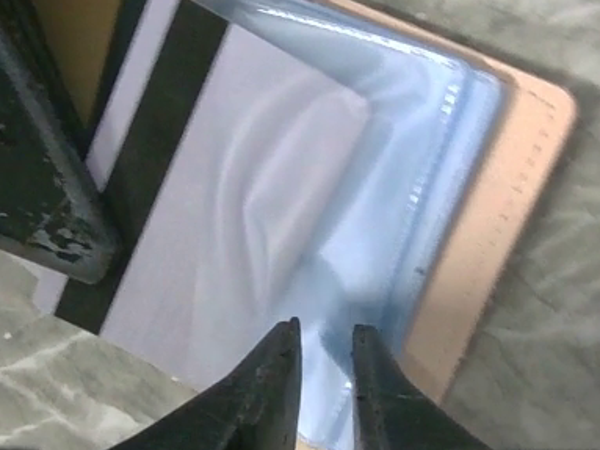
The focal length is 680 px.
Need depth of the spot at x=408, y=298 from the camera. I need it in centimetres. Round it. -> 15 cm.
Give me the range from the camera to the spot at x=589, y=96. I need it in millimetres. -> 129 mm.
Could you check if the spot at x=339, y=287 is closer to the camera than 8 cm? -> No.
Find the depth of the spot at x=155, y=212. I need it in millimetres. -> 166 mm.
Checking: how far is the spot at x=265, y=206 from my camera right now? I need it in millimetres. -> 156 mm.
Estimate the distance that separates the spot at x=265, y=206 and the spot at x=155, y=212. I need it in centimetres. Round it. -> 3 cm.
